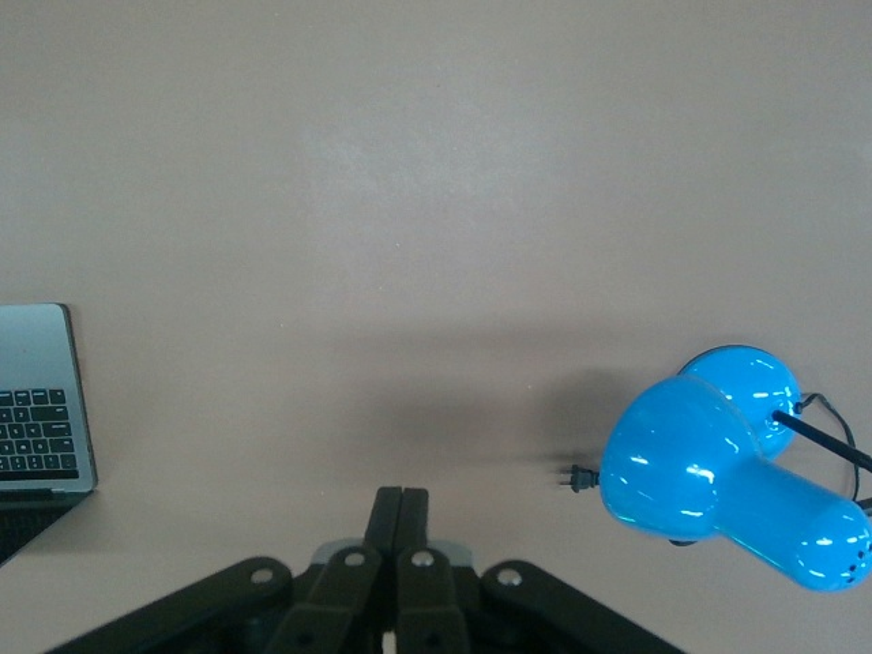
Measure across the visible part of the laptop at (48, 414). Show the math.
Physical size ~ 22.6 cm
Endpoints: (48, 304), (48, 526)
Size in the image = 526 - 304 = 222 px
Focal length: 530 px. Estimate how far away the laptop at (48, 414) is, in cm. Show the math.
Distance = focal length * physical size / size in the image = 530 * 22.6 / 222 = 54.0 cm
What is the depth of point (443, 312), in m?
0.546
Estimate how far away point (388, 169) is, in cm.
52.2
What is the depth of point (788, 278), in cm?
53.2
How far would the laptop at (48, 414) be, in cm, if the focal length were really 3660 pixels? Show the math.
Distance = focal length * physical size / size in the image = 3660 * 22.6 / 222 = 372.6 cm
